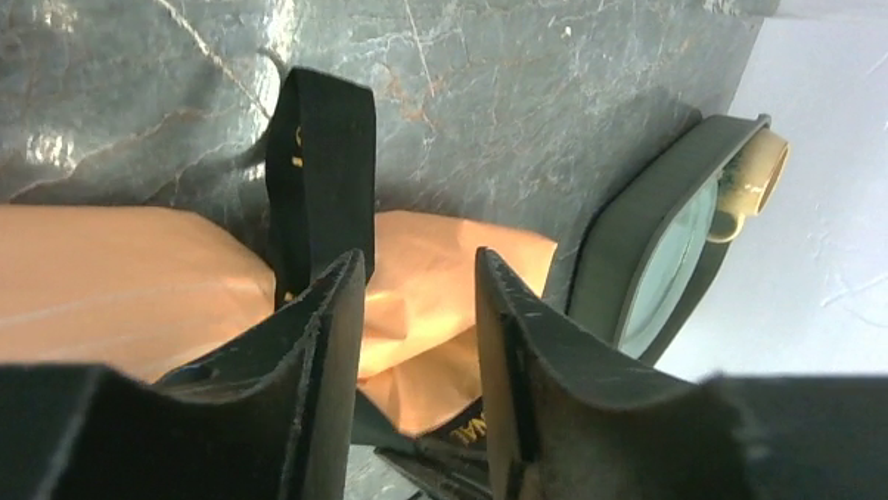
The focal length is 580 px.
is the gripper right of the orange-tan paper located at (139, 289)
Yes.
